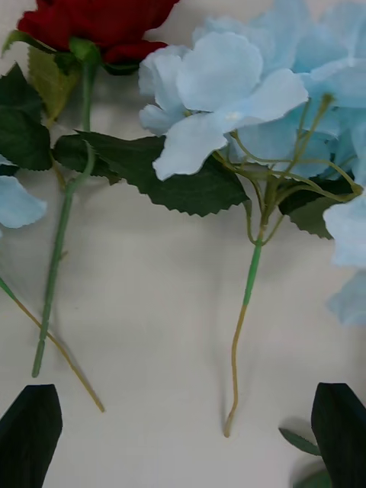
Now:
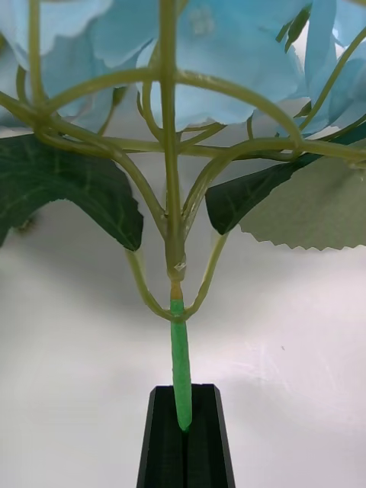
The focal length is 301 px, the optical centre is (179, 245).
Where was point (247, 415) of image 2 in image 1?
[259, 296]
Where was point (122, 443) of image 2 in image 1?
[180, 315]
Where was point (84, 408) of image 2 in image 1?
[156, 294]
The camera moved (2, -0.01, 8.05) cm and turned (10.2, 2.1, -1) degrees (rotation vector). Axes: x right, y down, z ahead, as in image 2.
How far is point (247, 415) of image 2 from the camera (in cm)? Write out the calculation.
Same point in image 1: (259, 296)
Lens distortion: small
Without the rotation = (259, 296) rotated by (-10.2, -2.1, 1) degrees = (249, 354)
Shift in y = 354 - 415 = -61 px
Pixels from centre = 354 - 245 = 109 px
Depth = (focal length × move down - pixels from centre × move ahead) / shift = (301 × (-0.01) - 109 × 8.05) / (-61) = (-3.01 - 877.45) / (-61) = -880.46 / (-61) = 14.4 cm
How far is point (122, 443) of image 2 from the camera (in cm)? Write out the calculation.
Same point in image 1: (180, 315)
Lens distortion: small
Without the rotation = (180, 315) rotated by (-10.2, -2.1, 1) degrees = (167, 375)
Shift in y = 375 - 443 = -68 px
Pixels from centre = 375 - 245 = 130 px
Depth = (focal length × move down - pixels from centre × move ahead) / shift = (301 × (-0.01) - 130 × 8.05) / (-68) = (-3.01 - 1046.5) / (-68) = -1049.51 / (-68) = 15.4 cm
